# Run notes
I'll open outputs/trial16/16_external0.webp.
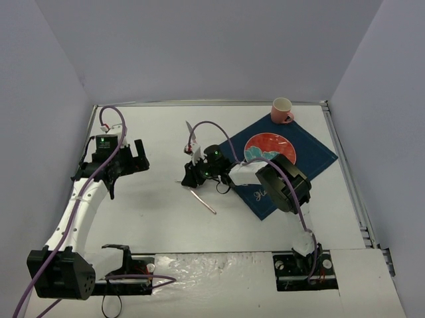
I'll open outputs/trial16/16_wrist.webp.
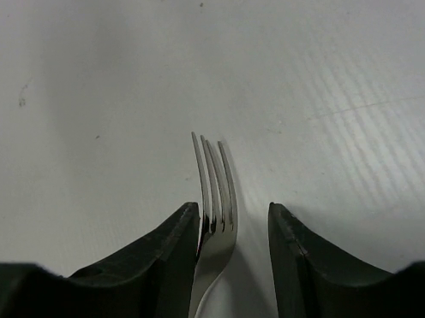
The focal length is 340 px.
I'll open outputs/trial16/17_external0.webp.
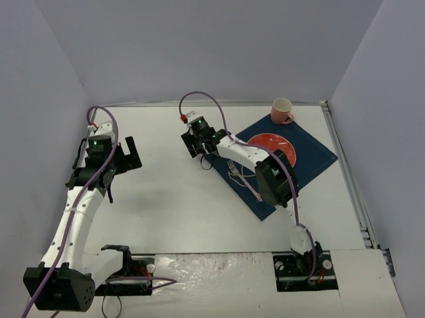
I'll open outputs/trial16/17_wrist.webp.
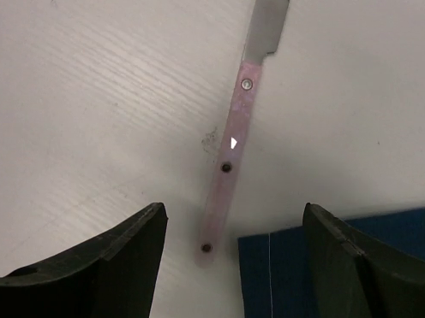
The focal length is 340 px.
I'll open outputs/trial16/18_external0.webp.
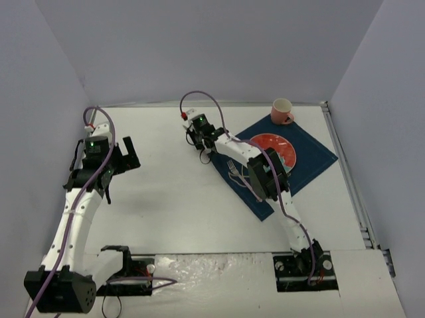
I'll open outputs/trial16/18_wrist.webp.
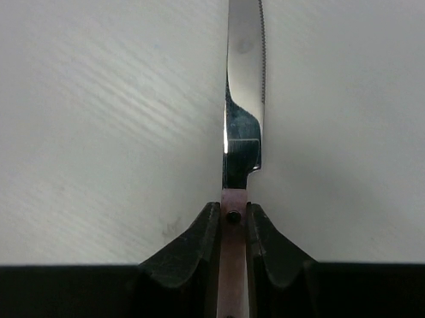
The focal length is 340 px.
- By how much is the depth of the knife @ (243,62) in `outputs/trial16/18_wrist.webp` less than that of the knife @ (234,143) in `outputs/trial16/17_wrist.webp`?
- 3.8 cm
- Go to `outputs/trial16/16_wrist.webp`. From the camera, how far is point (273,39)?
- 16.6 cm
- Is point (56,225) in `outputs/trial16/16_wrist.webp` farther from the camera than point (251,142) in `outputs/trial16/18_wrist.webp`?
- yes
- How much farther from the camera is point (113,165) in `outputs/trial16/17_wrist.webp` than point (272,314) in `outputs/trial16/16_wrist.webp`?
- 4.5 cm
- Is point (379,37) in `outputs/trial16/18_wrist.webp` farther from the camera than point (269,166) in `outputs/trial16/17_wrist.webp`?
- no
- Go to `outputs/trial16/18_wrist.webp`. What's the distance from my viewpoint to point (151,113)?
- 15.7 cm
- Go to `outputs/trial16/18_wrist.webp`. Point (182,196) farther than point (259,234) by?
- 5.7 cm
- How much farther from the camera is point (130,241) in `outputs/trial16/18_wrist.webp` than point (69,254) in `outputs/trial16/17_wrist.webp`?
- 6.9 cm
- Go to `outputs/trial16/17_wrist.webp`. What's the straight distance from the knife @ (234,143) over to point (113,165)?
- 6.7 cm
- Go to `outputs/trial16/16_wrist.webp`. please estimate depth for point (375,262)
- 12.8 cm
